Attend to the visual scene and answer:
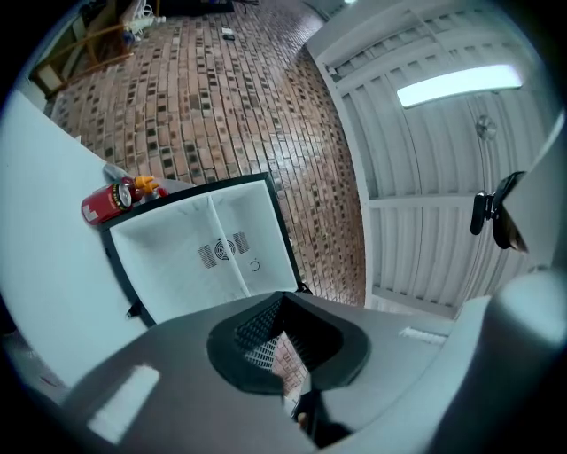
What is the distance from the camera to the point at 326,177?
1055 millimetres

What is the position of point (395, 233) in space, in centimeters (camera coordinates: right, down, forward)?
(160.4, 13.4, 156.6)

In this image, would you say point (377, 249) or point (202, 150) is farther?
point (377, 249)

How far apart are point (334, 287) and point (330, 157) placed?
1.229 m

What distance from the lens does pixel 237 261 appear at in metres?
0.528

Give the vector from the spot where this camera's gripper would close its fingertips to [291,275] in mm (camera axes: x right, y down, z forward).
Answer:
(19, 114, 309)

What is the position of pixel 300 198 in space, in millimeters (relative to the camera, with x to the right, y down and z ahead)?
(124, -181, 908)

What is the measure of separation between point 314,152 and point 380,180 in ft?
4.020

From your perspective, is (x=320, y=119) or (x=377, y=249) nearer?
(x=320, y=119)

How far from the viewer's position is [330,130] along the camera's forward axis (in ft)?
3.624

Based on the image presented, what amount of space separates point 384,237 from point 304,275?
5.184 feet

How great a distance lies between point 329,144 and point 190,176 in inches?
44.93

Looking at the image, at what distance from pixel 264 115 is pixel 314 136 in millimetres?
451

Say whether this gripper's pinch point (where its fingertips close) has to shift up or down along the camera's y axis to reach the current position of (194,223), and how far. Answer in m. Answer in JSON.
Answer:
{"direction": "up", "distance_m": 0.058}

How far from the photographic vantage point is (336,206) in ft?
3.720

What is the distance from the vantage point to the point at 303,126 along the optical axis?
0.914m

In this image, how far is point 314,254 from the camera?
3.288 ft

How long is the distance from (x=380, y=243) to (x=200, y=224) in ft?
7.497

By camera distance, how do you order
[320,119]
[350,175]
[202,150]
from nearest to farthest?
[202,150], [320,119], [350,175]

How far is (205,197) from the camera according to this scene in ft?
1.011

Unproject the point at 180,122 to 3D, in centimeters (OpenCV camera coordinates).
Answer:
(-52.2, -51.8, 47.9)

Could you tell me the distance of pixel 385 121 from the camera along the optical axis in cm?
117.7

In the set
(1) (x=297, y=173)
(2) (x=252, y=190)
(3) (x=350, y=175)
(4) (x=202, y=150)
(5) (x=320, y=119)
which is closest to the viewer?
(2) (x=252, y=190)

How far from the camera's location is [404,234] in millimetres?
1458

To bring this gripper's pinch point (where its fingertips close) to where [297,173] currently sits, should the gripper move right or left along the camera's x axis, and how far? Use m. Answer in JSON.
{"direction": "right", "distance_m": 0.092}

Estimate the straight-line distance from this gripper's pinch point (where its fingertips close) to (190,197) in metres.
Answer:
0.309
